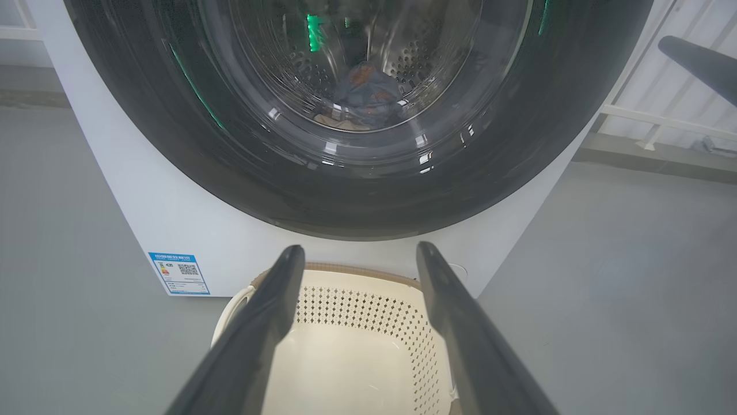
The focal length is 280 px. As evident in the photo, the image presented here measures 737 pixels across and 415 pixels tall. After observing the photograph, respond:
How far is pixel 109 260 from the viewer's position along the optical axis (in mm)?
504

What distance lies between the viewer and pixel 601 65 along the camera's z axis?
0.767ft

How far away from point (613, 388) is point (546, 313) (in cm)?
15.0

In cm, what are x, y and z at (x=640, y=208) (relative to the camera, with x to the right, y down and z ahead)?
(98.0, 2.1, 96.3)

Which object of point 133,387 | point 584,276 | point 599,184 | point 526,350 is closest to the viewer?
point 133,387

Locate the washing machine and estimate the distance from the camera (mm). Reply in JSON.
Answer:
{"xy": [173, 225], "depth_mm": 358}

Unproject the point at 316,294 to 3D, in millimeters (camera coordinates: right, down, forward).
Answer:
(-81, 144, 434)

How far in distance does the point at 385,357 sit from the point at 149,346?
1.199 ft

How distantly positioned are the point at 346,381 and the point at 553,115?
43.8cm

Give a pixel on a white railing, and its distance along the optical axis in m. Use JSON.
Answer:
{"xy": [662, 116], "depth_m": 1.144}

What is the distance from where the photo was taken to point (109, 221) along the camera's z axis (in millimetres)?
559

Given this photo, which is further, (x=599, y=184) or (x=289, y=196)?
(x=599, y=184)

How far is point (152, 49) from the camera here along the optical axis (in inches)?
8.68

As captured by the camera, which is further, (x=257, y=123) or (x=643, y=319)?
(x=643, y=319)

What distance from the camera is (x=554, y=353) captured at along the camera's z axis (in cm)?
48.3

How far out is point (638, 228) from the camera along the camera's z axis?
866 millimetres

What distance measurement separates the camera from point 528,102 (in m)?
0.27

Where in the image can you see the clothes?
(365, 95)

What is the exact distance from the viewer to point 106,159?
0.29 m

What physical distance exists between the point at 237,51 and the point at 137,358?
0.45 m
